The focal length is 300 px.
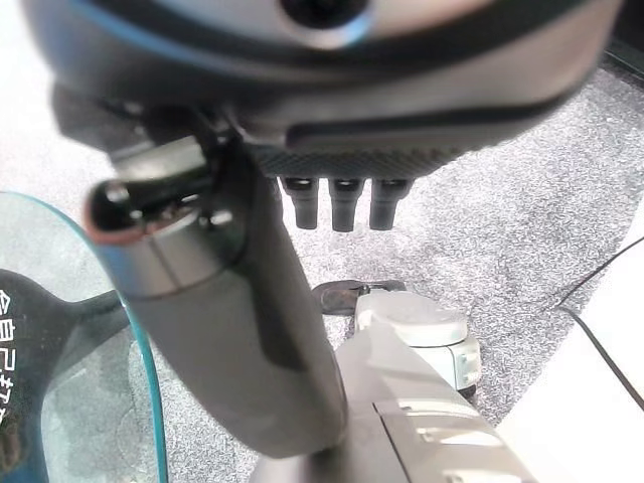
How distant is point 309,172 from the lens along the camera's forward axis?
0.267ft

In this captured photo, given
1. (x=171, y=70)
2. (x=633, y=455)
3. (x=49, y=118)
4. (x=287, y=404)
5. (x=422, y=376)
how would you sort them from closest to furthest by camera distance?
(x=171, y=70), (x=287, y=404), (x=422, y=376), (x=633, y=455), (x=49, y=118)

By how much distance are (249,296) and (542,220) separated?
0.68 m

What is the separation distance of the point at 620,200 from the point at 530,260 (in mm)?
197

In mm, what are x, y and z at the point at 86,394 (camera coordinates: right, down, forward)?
(-495, 305, 644)

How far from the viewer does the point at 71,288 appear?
0.70 metres

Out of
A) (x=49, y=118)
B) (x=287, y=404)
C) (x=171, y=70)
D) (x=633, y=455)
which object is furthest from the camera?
(x=49, y=118)

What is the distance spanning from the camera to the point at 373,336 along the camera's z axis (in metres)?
0.20

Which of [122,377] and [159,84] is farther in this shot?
[122,377]

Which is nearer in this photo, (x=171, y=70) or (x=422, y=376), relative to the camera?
(x=171, y=70)

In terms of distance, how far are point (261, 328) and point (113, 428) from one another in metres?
0.78

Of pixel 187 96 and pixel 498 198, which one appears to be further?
pixel 498 198

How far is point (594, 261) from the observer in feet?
1.85

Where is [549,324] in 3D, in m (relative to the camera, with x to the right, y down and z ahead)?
(0.430, 0.137, 0.567)

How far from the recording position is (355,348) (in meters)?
0.18

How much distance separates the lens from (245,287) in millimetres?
60

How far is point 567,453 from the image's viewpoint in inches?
21.59

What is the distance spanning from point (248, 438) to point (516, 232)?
0.65 metres

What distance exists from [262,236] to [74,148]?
37.62 inches

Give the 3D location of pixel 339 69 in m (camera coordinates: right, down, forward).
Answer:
(0.003, -0.030, 0.050)

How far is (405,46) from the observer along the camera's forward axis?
1.94 inches

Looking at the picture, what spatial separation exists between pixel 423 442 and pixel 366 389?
0.03 metres

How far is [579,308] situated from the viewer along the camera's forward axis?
56.2 cm
